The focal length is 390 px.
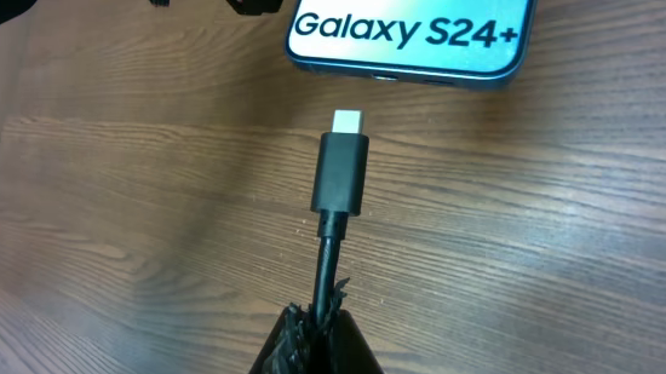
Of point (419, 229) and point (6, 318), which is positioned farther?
point (6, 318)

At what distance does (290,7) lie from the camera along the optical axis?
16.15 inches

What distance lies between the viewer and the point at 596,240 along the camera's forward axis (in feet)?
0.812

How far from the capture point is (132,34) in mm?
555

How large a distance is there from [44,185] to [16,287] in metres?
0.163

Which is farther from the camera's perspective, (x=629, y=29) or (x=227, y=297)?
(x=227, y=297)

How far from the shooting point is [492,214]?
11.02 inches

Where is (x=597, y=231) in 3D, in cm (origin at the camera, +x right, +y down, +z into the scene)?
(16.6, 2.8, 24.8)

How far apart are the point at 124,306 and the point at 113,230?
9.9 centimetres

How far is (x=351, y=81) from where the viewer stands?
35.7cm

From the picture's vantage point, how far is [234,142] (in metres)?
0.417

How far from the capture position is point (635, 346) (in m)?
0.230

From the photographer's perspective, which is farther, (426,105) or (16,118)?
(16,118)

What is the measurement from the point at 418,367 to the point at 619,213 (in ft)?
0.552

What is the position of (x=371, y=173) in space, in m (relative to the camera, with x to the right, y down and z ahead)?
(0.032, -0.011, 0.331)

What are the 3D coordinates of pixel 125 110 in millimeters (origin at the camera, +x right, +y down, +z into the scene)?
(-284, -105, 531)

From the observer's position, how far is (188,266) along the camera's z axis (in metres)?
0.419

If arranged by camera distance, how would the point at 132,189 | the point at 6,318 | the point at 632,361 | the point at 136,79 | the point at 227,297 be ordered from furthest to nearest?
the point at 6,318 → the point at 136,79 → the point at 132,189 → the point at 227,297 → the point at 632,361

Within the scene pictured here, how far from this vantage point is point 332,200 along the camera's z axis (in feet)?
0.303

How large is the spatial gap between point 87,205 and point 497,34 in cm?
58.0

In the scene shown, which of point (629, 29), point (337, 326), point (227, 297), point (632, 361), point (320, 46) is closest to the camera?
point (337, 326)

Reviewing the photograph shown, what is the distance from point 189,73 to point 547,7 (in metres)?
0.381

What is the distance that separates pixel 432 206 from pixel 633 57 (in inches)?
6.33
